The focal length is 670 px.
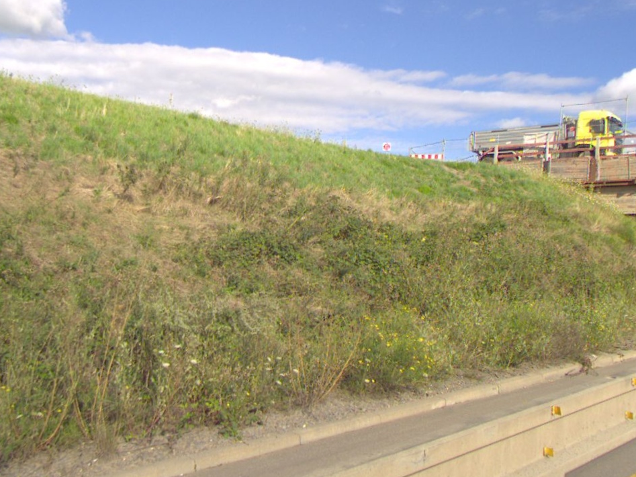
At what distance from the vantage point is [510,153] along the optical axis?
136 ft

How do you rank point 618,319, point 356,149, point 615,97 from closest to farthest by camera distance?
point 618,319 → point 356,149 → point 615,97

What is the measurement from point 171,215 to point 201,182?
1184 mm

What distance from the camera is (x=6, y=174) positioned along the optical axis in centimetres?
1194

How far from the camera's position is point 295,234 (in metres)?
14.7

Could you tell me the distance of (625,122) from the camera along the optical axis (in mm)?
37873

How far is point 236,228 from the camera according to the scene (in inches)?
522

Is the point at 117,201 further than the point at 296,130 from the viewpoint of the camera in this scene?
No

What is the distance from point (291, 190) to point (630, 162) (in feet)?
80.3

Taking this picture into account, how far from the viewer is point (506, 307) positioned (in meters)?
9.67

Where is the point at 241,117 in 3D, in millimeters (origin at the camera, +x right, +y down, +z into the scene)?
(-2928, -4423, 25116)

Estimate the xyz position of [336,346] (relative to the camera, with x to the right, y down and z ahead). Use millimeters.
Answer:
(188, 1190, 7726)

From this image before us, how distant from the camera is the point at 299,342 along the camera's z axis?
23.3 ft

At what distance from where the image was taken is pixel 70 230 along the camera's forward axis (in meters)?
10.9

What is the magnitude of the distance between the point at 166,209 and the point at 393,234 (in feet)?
17.7

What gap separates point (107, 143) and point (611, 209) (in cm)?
2527

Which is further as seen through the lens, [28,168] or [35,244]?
[28,168]

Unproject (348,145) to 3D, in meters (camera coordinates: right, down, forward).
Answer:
(1.21, -3.82, 28.82)

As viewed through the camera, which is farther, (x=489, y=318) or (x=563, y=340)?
(x=563, y=340)

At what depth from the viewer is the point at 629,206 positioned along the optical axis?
1457 inches

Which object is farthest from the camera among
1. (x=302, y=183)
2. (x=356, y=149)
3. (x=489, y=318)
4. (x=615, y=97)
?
(x=615, y=97)

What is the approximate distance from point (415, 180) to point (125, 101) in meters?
12.4

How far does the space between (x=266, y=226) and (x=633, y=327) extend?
248 inches
